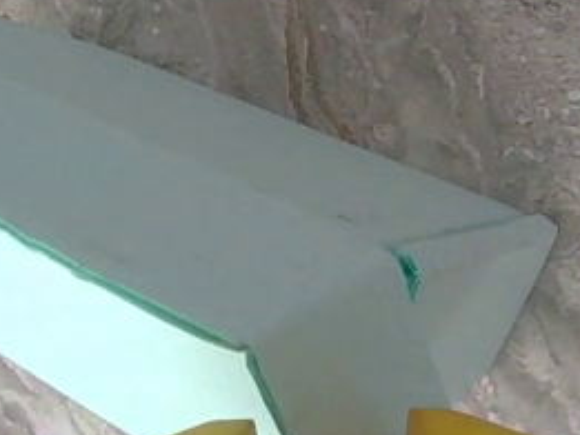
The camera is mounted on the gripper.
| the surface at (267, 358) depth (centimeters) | 8.5 |
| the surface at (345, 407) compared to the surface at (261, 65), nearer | surface at (345, 407) |
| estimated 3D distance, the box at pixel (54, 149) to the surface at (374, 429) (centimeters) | 5.7 |
